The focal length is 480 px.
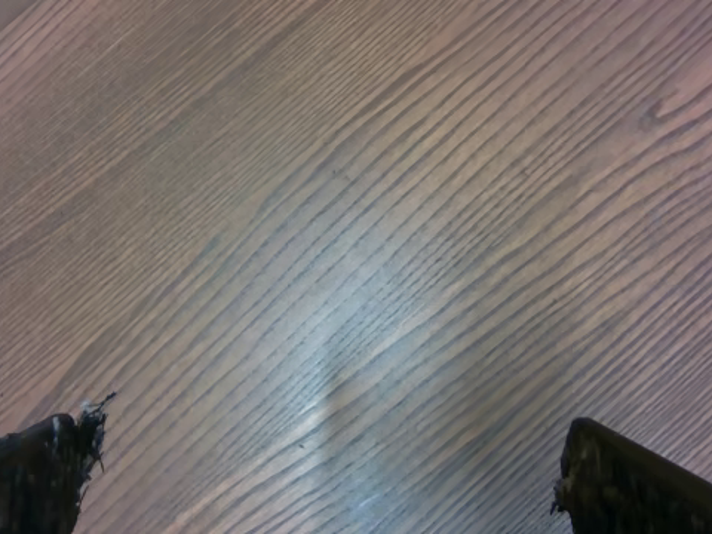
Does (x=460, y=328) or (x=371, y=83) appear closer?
(x=460, y=328)

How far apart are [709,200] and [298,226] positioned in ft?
0.76

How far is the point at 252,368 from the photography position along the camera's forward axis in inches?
11.22

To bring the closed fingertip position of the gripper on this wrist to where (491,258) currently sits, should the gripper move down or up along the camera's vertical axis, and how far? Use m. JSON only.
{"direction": "up", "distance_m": 0.039}

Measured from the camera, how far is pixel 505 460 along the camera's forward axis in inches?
10.24

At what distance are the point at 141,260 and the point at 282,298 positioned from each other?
100mm

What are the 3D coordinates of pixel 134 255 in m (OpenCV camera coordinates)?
(-0.146, -0.007, 0.308)

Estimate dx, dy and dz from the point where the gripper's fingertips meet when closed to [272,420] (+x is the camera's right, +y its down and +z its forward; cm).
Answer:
(-4.4, 5.5, 18.3)

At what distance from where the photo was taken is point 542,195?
285 millimetres

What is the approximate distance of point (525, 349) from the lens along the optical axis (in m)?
0.27

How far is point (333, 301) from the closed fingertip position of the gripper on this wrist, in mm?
193

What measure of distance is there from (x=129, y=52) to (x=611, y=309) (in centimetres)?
36.0

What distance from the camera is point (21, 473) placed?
0.07m

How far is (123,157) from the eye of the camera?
324 mm

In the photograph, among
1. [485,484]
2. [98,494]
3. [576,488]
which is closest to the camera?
[576,488]

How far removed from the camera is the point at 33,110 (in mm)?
341

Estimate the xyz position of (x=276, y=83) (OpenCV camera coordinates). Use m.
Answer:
(-0.054, -0.123, 0.320)

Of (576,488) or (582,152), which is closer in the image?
(576,488)

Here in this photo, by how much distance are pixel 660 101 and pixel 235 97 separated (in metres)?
0.26

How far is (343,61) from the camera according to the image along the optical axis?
0.32 m

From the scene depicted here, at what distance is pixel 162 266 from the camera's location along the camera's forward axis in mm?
305

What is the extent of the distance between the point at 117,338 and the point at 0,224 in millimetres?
128

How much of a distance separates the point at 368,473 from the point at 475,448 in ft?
0.20

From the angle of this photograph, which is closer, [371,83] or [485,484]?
[485,484]

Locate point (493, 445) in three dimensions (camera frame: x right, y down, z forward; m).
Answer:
(0.073, 0.096, 0.262)

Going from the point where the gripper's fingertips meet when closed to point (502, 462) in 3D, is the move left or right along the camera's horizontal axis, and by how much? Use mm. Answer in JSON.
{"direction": "right", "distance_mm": 83}

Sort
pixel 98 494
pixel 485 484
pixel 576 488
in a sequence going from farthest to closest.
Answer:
pixel 98 494
pixel 485 484
pixel 576 488
